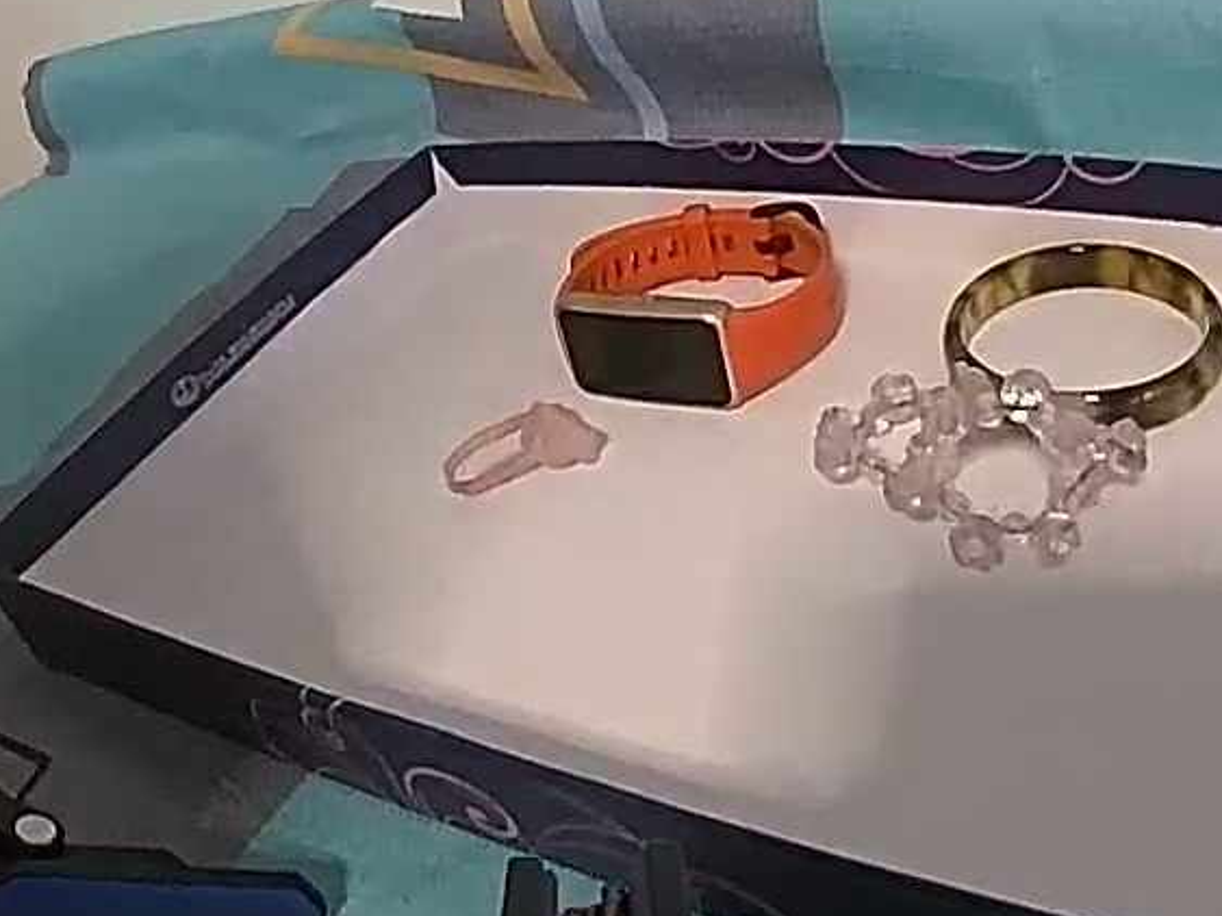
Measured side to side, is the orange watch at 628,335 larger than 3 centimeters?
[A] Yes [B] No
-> [A] Yes
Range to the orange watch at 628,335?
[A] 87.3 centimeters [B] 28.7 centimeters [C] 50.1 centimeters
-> [B] 28.7 centimeters
